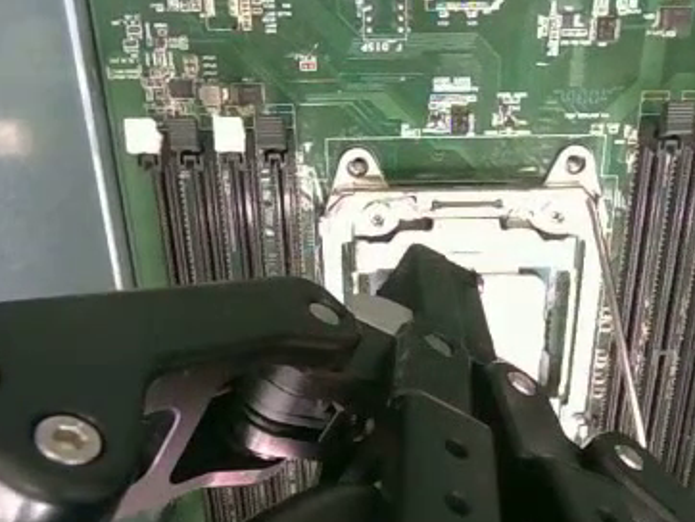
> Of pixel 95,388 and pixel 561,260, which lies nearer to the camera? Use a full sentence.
In the depth comparison of pixel 95,388 and pixel 561,260, the closer one is pixel 95,388.
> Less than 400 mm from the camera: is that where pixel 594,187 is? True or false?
True
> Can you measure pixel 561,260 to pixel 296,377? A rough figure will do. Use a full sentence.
Pixel 561,260 and pixel 296,377 are 115 mm apart.
